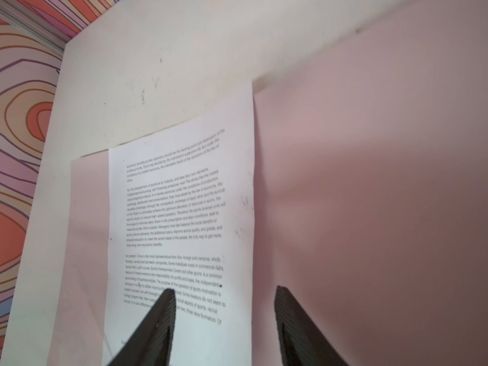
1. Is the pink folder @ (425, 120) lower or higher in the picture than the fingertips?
In the picture, the pink folder @ (425, 120) appears higher than the fingertips.
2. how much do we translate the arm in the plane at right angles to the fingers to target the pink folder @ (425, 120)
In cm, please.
Roughly 12.0cm to the right and 6.5cm up.
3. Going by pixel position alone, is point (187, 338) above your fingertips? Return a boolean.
False.
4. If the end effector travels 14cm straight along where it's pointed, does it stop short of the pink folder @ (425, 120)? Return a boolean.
False
